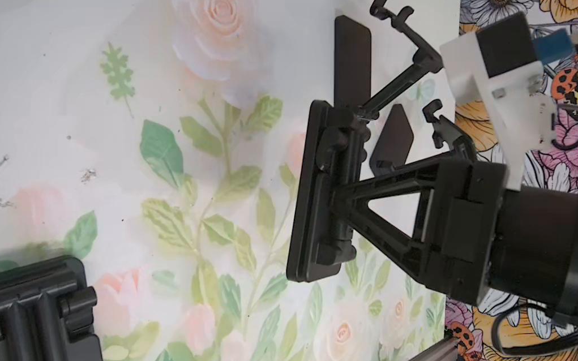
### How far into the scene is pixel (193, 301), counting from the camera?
Around 30.7 centimeters.

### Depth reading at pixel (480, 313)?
Around 74.8 centimeters.

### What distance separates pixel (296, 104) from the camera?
Around 39.6 centimeters.

